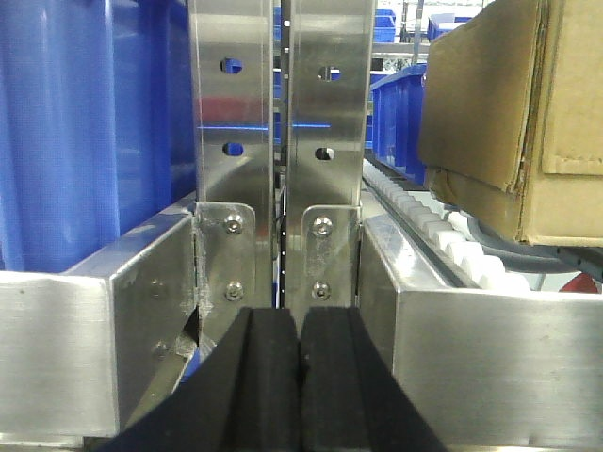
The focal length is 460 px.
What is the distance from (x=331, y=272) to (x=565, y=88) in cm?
18.4

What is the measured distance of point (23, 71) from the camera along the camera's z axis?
0.648ft

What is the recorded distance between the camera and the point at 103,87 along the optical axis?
0.234m

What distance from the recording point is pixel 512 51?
33.7 cm

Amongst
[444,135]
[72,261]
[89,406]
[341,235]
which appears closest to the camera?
[89,406]

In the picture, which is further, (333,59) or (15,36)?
(333,59)

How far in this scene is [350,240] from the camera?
0.300 m

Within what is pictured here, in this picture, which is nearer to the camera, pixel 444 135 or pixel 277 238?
pixel 277 238

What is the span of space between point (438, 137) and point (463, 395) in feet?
1.364

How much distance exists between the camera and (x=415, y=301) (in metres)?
0.174

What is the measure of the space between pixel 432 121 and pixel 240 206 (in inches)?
14.18

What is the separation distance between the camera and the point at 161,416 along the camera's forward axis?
0.068 meters

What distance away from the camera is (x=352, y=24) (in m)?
0.262

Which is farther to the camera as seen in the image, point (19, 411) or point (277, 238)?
point (277, 238)

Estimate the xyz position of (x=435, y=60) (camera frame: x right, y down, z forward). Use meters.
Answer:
(0.173, -0.173, 0.562)

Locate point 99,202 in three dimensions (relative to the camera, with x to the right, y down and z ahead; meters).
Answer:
(-0.102, -0.001, 0.248)

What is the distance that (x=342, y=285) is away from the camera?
0.310 metres

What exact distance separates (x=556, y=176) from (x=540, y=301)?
0.163 m

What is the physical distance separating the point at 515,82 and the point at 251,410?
0.322 m

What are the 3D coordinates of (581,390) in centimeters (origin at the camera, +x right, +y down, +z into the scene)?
(11.1, 7.1, 18.0)

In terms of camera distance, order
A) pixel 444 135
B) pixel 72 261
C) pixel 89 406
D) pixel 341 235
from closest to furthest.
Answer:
pixel 89 406 < pixel 72 261 < pixel 341 235 < pixel 444 135

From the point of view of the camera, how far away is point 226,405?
2.82 inches

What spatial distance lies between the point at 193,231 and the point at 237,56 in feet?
0.356
